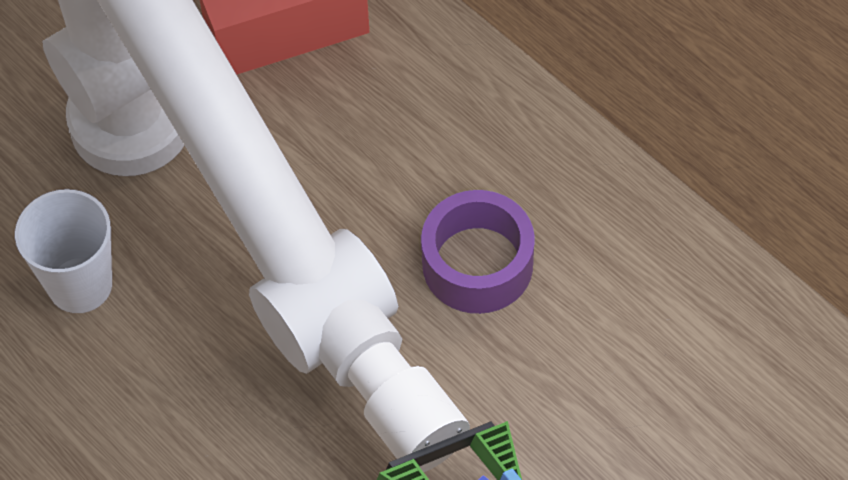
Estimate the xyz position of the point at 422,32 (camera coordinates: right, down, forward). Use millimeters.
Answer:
(-1, -200, 2144)

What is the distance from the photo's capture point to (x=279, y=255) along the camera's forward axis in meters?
1.846

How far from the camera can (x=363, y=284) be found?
6.109 ft

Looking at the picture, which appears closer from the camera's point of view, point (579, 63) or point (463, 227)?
point (463, 227)

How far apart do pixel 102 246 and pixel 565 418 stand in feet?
1.406

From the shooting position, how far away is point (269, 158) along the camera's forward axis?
6.012 ft

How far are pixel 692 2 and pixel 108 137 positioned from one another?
1457 mm

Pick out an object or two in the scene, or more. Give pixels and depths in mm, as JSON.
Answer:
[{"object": "cup", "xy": [65, 244], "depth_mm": 2003}]

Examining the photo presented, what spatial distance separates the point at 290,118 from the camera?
6.883 feet

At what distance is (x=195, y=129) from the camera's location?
1812 millimetres

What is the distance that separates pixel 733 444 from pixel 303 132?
1.640 ft

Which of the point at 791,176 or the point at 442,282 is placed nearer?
the point at 442,282

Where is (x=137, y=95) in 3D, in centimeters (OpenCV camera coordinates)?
(-25.6, -12.9, 198.8)

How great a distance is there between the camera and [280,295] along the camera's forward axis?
1.850 m

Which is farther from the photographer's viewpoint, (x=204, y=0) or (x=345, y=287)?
(x=204, y=0)

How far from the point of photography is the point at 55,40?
1.956 meters

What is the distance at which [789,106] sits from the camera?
3213mm

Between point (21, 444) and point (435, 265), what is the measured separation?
394mm
